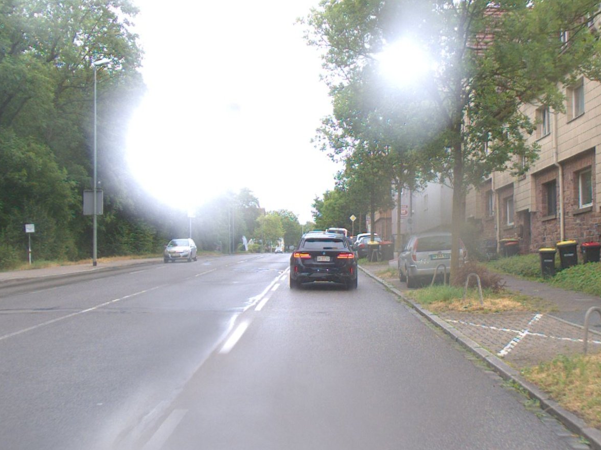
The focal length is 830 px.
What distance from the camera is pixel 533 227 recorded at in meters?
31.5

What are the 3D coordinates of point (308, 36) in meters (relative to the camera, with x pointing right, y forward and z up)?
(0.17, 17.46, 3.77)

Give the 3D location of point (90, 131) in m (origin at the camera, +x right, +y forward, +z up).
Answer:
(-13.09, 52.46, 5.57)

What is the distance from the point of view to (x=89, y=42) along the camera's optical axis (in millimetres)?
50538

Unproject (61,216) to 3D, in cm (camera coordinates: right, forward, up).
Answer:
(-1360, 4795, 45)

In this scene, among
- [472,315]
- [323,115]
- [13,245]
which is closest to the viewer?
[472,315]

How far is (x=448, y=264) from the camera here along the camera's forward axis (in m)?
22.8

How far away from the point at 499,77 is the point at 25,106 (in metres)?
32.2

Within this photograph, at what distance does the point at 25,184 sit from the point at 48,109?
697cm

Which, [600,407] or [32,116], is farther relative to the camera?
[32,116]

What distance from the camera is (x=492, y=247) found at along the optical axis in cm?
3631

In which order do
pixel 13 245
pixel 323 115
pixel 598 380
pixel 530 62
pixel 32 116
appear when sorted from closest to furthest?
1. pixel 598 380
2. pixel 530 62
3. pixel 13 245
4. pixel 323 115
5. pixel 32 116

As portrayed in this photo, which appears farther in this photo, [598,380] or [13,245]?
[13,245]

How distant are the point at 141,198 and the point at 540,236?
42477 mm

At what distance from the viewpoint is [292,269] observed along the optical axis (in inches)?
875

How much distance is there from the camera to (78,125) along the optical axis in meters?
52.2

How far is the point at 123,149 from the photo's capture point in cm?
5491

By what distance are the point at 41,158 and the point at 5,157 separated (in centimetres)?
230

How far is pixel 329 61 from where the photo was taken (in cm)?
1865

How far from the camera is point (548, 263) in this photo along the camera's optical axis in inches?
924

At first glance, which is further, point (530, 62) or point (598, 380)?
point (530, 62)

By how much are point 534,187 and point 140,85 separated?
28523 millimetres

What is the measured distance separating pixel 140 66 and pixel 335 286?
116ft
